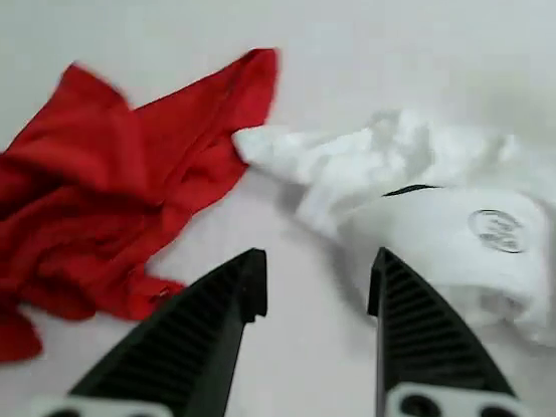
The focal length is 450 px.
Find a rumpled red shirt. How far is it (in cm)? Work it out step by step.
Pixel: (109, 200)
Opposite edges: (1, 152), (168, 242)
Size in the image = sqrt((168 - 1)^2 + (242 - 152)^2) = 190 px
True size ≈ 12.6 cm
Depth = focal length * true size / size in the image = 450 * 12.6 / 190 = 29.8 cm
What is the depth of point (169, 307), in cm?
10.5
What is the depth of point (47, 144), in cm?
31.5
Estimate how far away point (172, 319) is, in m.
0.10
